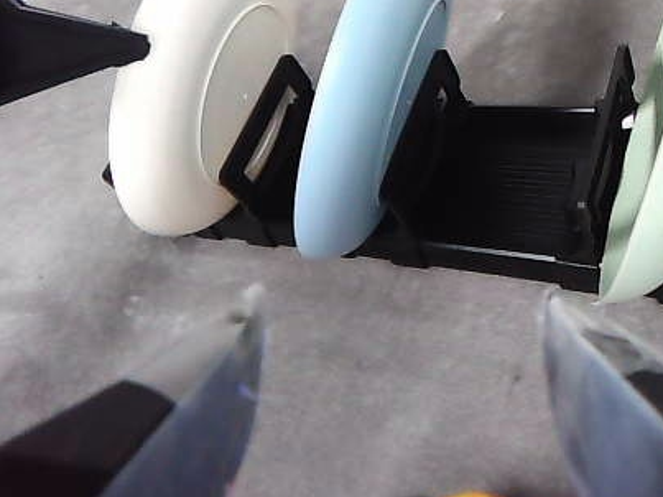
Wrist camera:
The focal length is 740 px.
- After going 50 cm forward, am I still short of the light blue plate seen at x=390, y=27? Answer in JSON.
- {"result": false}
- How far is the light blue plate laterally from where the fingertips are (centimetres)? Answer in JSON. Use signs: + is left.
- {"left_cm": 0.6}
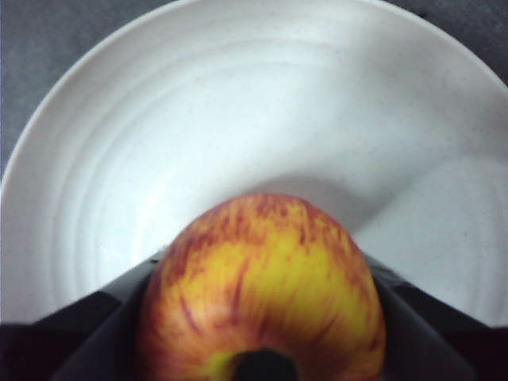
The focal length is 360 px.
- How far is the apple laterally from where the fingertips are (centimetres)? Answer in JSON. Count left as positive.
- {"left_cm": -0.1}
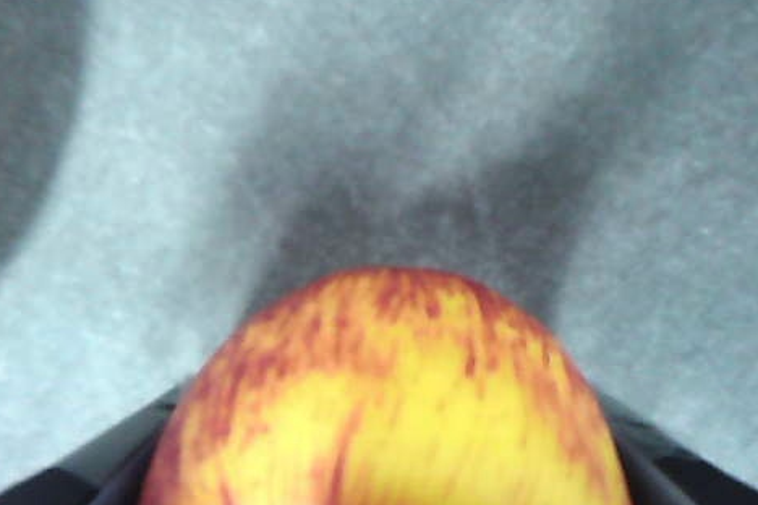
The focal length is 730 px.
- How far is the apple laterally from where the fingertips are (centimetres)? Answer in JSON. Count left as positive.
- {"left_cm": -0.1}
